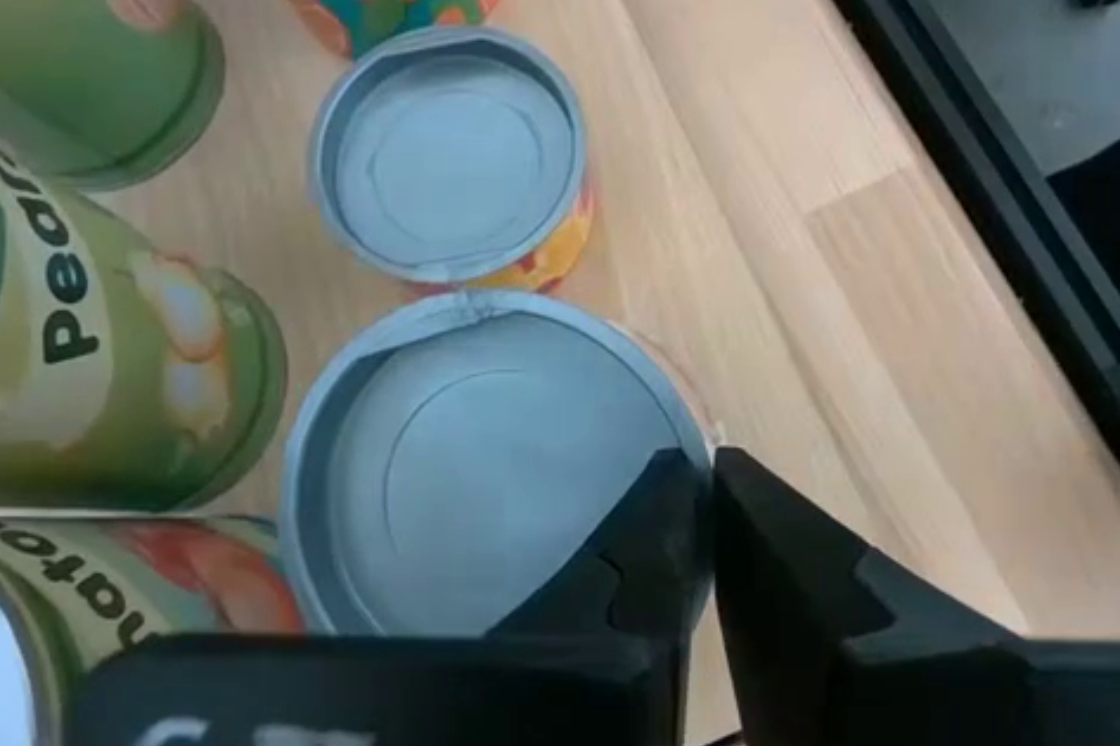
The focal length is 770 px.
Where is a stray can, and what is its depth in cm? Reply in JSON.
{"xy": [488, 417], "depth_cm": 11.7}
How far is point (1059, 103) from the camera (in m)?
1.132
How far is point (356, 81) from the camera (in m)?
0.180
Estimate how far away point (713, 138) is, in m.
0.260
